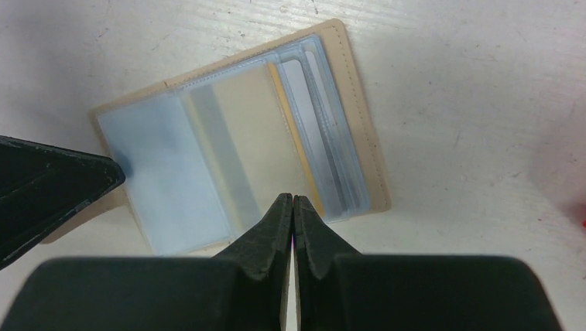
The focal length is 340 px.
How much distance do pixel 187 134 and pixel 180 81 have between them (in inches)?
1.20

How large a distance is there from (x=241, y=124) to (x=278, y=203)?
3.02 inches

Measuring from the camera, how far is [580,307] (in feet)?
0.61

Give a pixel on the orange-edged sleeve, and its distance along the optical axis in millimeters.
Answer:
[294, 149], 189 millimeters

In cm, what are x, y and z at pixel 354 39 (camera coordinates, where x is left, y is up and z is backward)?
(-3.1, 6.3, -16.6)

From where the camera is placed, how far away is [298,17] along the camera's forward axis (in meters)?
0.17

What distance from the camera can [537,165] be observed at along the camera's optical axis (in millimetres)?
168

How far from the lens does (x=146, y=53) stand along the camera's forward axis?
187mm

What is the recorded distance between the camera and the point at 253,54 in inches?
6.97

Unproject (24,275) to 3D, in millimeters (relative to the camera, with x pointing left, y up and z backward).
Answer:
(206, -85, -259)

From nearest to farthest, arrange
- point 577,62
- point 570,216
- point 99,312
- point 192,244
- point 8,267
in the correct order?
point 99,312
point 577,62
point 570,216
point 192,244
point 8,267

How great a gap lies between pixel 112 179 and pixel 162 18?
0.09m

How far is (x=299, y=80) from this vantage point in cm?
17.7

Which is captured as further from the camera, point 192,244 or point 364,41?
point 192,244

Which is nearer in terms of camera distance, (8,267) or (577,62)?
(577,62)

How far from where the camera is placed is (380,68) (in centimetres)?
16.8

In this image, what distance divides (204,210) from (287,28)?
4.57 inches

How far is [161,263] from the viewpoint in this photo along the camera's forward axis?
33 mm
